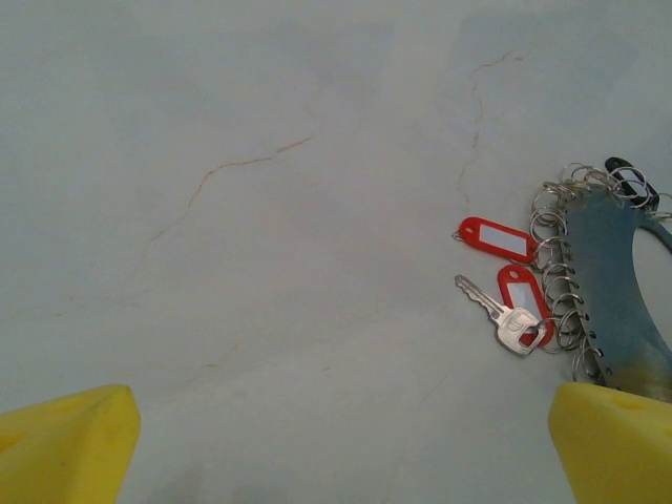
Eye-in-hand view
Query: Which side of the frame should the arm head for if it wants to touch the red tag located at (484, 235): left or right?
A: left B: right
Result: B
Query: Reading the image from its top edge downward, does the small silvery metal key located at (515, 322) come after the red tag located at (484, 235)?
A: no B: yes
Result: B
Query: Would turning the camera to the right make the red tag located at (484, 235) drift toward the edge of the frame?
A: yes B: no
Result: B
